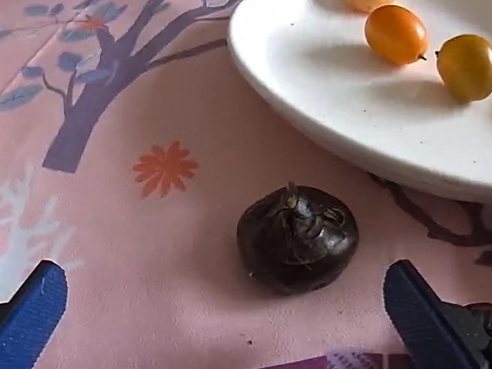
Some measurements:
Along the image's vertical axis, the white plate at <298, 47> is displaced from the dark wrinkled fruit at <298, 238> in this direction: up.
Distance to the camera of the dark wrinkled fruit at <298, 238>, compared with the white plate at <298, 47>: closer.
